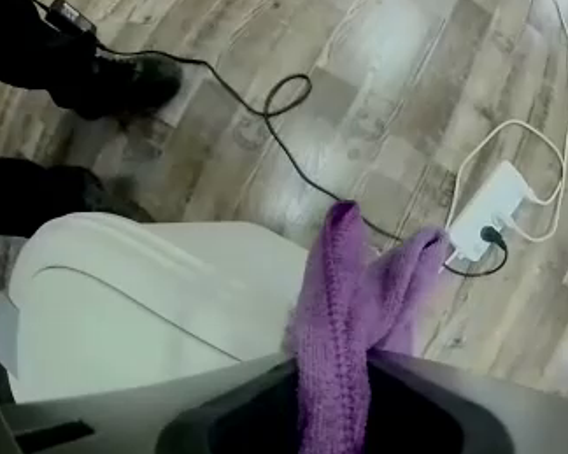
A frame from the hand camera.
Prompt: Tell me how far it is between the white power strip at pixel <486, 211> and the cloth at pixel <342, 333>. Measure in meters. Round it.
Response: 0.52 m

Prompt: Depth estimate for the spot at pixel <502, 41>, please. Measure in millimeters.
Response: 427 mm

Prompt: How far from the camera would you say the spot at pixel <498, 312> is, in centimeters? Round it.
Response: 47 cm

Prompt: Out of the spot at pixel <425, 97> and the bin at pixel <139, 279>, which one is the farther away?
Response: The spot at pixel <425, 97>

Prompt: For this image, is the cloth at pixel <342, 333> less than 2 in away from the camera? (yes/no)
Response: No

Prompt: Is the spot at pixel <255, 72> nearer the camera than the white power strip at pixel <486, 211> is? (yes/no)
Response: No

